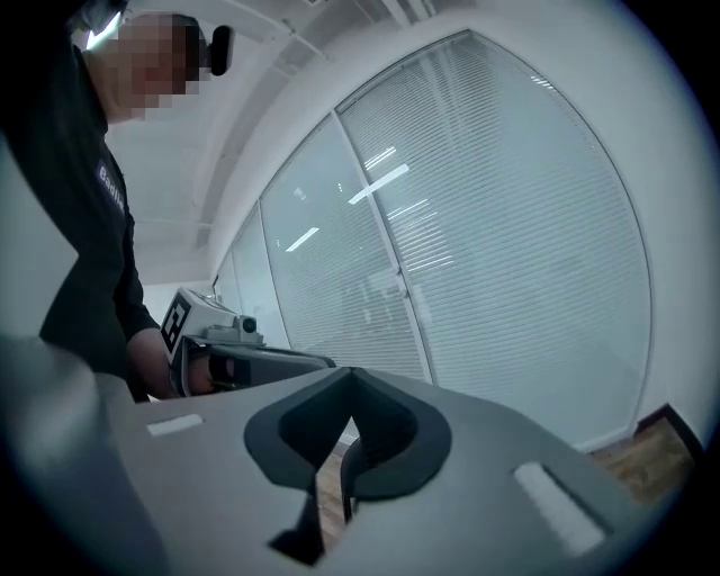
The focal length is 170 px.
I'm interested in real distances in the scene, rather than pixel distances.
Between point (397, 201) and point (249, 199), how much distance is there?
1.861 m

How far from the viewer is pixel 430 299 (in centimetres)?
73.9

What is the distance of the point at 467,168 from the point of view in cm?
58.1

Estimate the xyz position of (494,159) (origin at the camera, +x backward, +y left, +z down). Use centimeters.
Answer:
(-50.7, -57.6, -54.1)

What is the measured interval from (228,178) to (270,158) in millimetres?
1420

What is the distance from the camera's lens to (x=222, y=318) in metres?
0.160

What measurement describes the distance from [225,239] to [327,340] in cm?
249.0

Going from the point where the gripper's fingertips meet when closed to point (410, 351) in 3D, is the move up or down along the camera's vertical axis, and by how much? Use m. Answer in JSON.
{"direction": "down", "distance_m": 0.273}

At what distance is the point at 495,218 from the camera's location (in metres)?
0.552

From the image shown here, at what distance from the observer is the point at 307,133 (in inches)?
42.71

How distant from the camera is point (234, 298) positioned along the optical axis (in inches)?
90.76

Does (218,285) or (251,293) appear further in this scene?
(218,285)

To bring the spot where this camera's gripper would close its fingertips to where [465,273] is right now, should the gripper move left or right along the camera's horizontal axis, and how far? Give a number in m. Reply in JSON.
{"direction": "right", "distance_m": 0.453}

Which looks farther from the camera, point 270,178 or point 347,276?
point 270,178

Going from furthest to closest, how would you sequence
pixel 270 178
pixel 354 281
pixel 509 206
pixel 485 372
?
pixel 270 178
pixel 354 281
pixel 485 372
pixel 509 206

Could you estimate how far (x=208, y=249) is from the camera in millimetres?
3023

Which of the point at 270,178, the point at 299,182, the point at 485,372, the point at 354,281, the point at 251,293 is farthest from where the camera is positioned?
the point at 251,293

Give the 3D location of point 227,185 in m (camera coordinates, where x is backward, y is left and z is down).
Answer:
(-2.165, 2.173, -1.684)

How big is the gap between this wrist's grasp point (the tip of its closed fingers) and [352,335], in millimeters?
932

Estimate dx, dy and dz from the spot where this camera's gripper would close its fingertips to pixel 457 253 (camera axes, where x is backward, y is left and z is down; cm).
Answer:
(-55.0, -42.4, -19.2)

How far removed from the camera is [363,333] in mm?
955

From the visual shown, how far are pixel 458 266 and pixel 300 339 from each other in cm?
123.2

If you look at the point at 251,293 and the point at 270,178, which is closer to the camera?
the point at 270,178

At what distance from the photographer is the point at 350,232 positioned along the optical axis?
953 mm

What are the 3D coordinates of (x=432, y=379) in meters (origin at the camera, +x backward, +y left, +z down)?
(-0.737, -0.362, 0.458)

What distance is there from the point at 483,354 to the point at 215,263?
404.6cm

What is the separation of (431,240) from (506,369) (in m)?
0.665
